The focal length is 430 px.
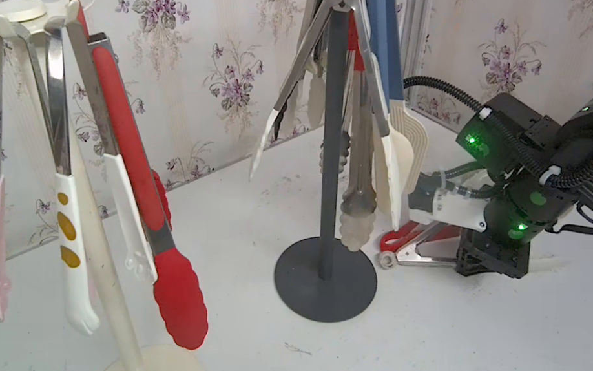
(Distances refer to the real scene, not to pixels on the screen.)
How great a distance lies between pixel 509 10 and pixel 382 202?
56.8cm

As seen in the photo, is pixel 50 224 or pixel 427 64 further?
pixel 427 64

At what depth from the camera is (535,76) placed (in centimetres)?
82.6

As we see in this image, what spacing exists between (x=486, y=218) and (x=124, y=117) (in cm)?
42.7

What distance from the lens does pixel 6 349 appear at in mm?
515

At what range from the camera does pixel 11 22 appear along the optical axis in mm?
210

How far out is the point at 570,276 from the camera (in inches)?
24.50

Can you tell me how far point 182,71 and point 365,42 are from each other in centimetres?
42.9

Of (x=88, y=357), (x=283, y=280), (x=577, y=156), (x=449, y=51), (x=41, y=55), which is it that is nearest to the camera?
(x=41, y=55)

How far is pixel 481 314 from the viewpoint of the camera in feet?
1.88

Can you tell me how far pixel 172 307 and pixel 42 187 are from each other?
0.45 metres

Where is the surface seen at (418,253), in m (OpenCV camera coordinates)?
(0.168, 0.087, 0.630)

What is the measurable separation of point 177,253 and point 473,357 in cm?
38.9

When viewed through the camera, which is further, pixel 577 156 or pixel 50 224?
pixel 50 224

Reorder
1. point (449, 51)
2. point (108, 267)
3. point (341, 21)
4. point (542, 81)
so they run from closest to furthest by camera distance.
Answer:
1. point (108, 267)
2. point (341, 21)
3. point (542, 81)
4. point (449, 51)

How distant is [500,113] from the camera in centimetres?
47.2

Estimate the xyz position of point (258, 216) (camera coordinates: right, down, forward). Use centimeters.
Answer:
(-6.4, 4.6, 70.3)

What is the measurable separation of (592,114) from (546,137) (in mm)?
43

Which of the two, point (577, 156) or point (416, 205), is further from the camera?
point (416, 205)

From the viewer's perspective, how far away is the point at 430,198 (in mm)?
552

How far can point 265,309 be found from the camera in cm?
57.2

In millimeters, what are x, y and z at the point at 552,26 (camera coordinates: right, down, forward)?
(436, -257, 774)

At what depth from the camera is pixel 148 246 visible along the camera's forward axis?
303 mm
